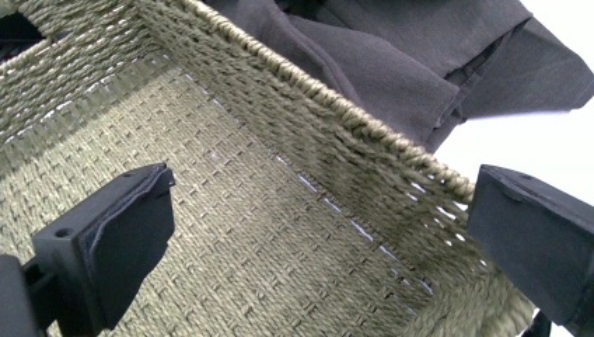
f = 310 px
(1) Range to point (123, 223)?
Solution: approximately 0.069 metres
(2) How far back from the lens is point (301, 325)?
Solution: approximately 0.195 metres
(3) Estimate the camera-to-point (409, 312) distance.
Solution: approximately 0.193 metres
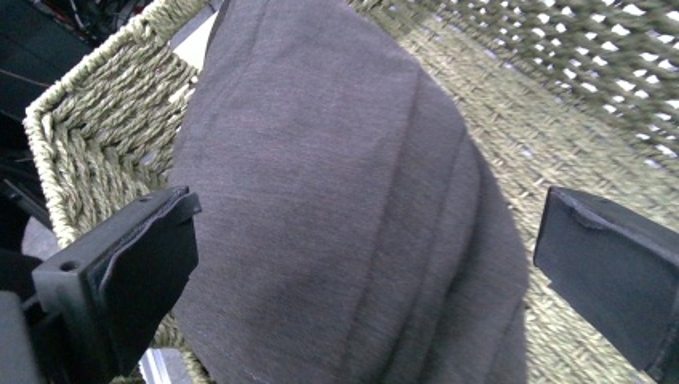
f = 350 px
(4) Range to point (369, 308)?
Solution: approximately 0.117 metres
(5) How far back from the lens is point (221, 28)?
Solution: approximately 0.201 metres
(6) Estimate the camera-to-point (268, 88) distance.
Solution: approximately 0.162 metres
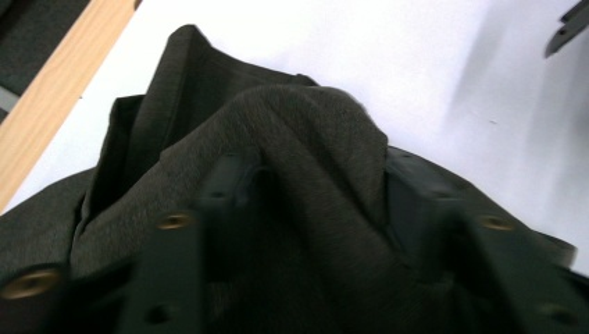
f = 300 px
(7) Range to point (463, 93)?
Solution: approximately 0.259 metres
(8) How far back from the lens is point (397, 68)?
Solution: approximately 0.273 metres
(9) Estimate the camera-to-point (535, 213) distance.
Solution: approximately 0.226 metres
